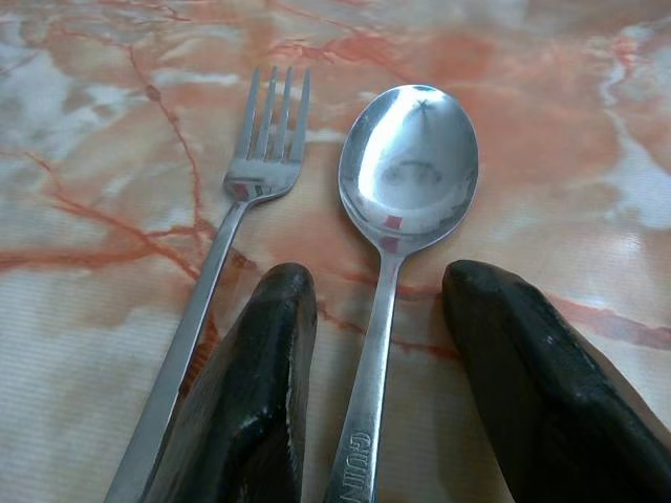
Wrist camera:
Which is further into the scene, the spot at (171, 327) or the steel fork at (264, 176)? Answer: steel fork at (264, 176)
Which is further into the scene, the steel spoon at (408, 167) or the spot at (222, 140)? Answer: spot at (222, 140)
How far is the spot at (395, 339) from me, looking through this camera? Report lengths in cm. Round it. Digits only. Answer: 10
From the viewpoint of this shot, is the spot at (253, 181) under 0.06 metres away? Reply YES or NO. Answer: NO
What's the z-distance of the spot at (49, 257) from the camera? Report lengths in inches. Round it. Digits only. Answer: 5
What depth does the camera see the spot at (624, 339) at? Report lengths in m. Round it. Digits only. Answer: 0.10
